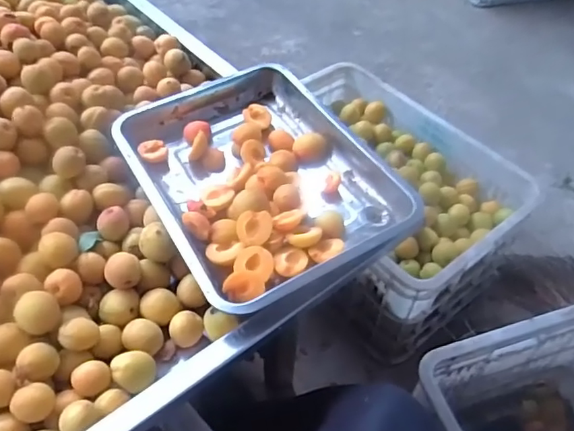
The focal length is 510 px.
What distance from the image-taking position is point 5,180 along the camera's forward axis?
59.3 centimetres

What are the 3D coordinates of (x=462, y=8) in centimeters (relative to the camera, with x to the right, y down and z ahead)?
(63.4, -74.9, 185.8)

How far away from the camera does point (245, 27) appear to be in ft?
5.787

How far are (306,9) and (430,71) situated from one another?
519 mm

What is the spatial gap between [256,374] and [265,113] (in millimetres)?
486

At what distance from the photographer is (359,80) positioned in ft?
3.638

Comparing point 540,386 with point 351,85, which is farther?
point 351,85

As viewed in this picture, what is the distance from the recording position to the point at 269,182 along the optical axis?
61.1cm

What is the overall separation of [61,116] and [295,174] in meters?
0.309

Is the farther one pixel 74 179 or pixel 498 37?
pixel 498 37

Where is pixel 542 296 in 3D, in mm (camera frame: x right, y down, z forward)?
(518, 164, 1041)

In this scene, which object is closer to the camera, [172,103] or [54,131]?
[54,131]

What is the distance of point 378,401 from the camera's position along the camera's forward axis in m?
0.496

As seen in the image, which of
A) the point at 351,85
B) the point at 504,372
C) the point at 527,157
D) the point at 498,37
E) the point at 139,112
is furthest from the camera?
the point at 498,37

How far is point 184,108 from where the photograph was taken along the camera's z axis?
2.354ft

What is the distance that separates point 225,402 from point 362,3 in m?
1.504

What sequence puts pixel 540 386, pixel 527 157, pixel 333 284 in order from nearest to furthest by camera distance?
pixel 333 284 < pixel 540 386 < pixel 527 157

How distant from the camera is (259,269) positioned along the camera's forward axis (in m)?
0.542

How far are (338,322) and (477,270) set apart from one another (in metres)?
0.287

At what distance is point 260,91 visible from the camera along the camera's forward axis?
2.498 feet

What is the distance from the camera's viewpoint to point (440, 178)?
985 millimetres

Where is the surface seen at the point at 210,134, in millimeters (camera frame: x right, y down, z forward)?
(-106, -113, 715)

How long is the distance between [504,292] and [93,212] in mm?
834
